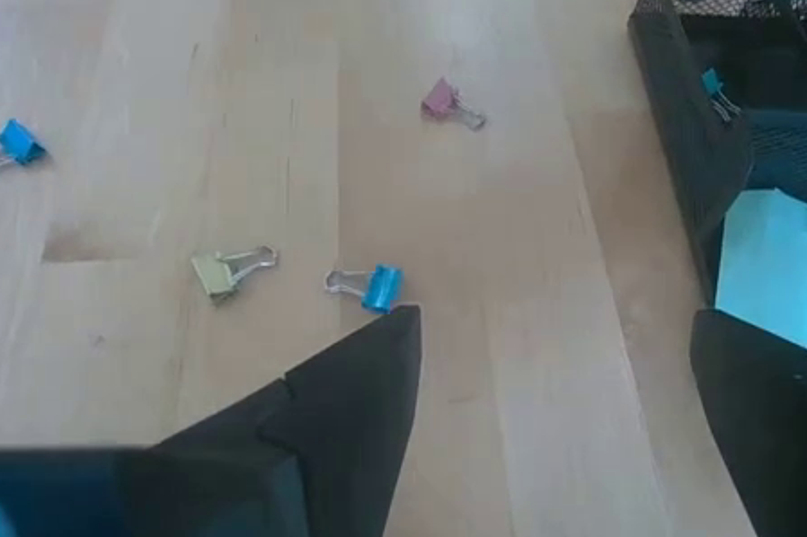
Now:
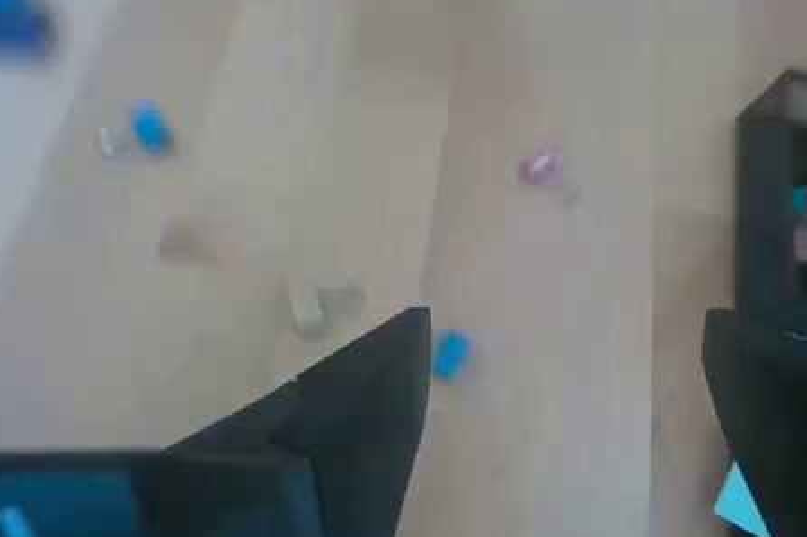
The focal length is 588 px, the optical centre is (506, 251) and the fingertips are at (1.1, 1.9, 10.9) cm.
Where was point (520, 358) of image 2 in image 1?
[455, 278]
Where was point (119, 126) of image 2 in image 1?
out of view
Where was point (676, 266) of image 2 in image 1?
[604, 162]
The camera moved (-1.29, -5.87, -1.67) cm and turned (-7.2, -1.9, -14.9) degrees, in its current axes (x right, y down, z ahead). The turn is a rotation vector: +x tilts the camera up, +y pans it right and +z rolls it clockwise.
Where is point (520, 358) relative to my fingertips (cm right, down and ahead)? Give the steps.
Match in image 1: (455, 278)
Lens distortion: small
With the camera's turn undone = (455, 278) rotated by (7.2, 1.9, 14.9) degrees = (479, 193)
Shift in y = 193 - 358 = -165 px
Pixels from centre = 193 - 251 = -58 px
Depth = (focal length * move down - pixels from centre * move ahead) / shift = (588 * (-5.87) - (-58) * (-1.67)) / (-165) = (-3451.56 - 96.86) / (-165) = -3548.42 / (-165) = 21.5 cm
Right of the camera = (x - centre x) * depth / focal length = (520 - 506) * 21.5 / 588 = 0.5 cm
Down from the camera = (y - centre y) * depth / focal length = (358 - 251) * 21.5 / 588 = 3.9 cm
From the fingertips = (right, down, depth) - fingertips = (0.5, 3.9, 21.5) - (1.1, 1.9, 10.9) = (-0.6, 2.0, 10.6) cm
Between the fingers? no
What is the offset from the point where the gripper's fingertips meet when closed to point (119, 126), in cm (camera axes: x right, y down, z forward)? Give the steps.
Match in image 1: out of view, so can't triangulate
Estimated depth: about 21.6 cm
Right of the camera: about -14.4 cm
Down from the camera: about -4.6 cm
From the fingertips = (right, down, depth) - fingertips = (-14.4, -4.6, 21.6) - (1.1, 1.9, 10.9) = (-15.5, -6.5, 10.7) cm
Between the fingers? no
